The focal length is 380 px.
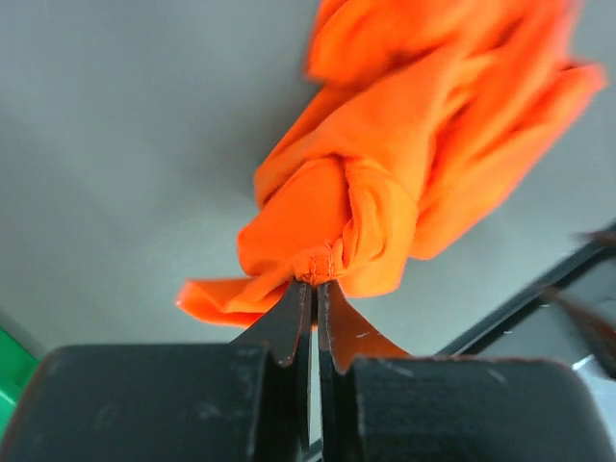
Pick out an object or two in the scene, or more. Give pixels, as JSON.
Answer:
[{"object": "crumpled bright orange t-shirt", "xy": [385, 173]}]

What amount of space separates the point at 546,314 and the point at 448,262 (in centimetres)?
16.5

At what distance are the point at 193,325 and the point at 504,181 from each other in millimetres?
296

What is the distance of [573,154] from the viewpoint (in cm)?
39.1

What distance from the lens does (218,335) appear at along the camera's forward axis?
34.3 cm

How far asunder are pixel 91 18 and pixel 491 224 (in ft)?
1.27

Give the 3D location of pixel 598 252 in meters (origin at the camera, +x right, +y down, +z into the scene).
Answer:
(0.343, 0.025, 0.446)

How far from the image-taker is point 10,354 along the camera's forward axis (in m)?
0.28

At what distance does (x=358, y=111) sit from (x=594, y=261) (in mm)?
390

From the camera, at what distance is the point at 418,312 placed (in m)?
0.40

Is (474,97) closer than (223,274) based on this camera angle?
Yes

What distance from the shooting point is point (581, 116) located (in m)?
0.38

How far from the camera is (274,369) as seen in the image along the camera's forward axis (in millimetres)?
42

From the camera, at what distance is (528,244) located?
1.352 feet

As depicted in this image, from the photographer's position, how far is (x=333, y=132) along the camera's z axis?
0.23 metres

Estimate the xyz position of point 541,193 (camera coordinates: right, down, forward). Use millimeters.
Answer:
(242, -40, 395)

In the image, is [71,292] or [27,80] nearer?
[27,80]

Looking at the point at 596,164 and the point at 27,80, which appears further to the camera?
the point at 596,164
